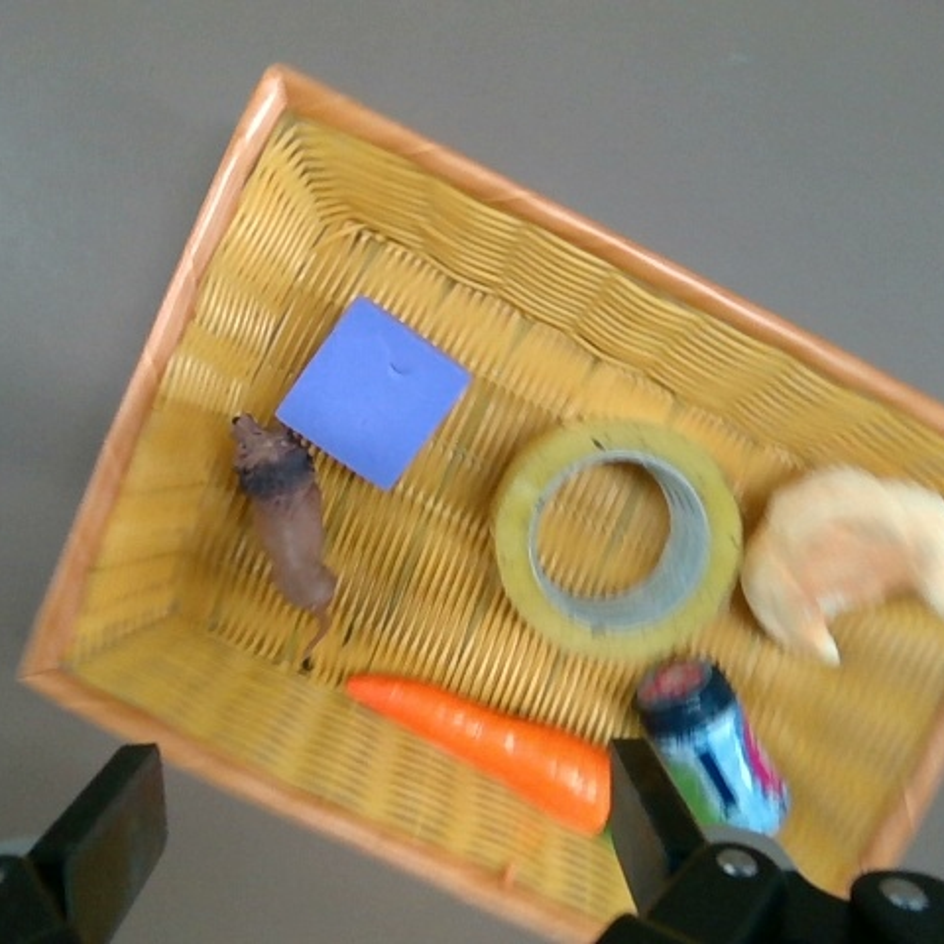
What is the fingertip distance to the tape at (638, 624)? No need to be exact.
=> 8 inches.
How far is it from the fingertips to the brown basket at (166, 640)? No need to be exact.
=> 9 inches.
